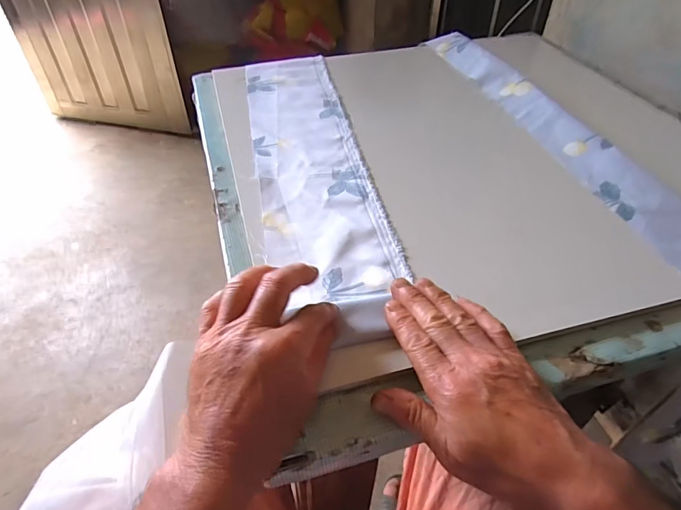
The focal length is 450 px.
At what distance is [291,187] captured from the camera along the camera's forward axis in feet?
1.623

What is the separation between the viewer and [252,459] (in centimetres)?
26.5

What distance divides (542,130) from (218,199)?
42.0cm

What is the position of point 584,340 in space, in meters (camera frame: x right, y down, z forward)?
(0.198, 0.069, 0.372)

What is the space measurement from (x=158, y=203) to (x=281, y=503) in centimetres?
126.2

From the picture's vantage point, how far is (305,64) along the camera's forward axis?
735 millimetres

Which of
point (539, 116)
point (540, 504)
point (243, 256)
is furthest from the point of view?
point (539, 116)

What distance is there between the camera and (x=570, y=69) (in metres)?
0.778

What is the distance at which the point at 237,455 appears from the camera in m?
0.258

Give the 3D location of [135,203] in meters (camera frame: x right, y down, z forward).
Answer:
(-0.695, -0.175, 1.486)

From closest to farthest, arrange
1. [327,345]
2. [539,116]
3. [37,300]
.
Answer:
[327,345], [539,116], [37,300]

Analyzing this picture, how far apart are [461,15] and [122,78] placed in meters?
1.310

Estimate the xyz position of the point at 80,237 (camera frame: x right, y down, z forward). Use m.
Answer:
(-0.786, -0.053, 1.321)

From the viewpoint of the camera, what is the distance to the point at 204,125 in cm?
61.2

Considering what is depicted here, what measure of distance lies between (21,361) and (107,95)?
1.114 metres

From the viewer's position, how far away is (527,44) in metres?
0.860

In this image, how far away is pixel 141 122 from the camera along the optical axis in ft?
5.687

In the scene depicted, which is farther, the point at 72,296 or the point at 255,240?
the point at 72,296

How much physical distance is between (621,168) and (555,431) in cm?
37.2

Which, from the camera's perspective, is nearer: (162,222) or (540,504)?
(540,504)

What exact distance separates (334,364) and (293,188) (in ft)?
0.750

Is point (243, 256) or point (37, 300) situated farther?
point (37, 300)

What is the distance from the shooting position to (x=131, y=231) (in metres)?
1.387
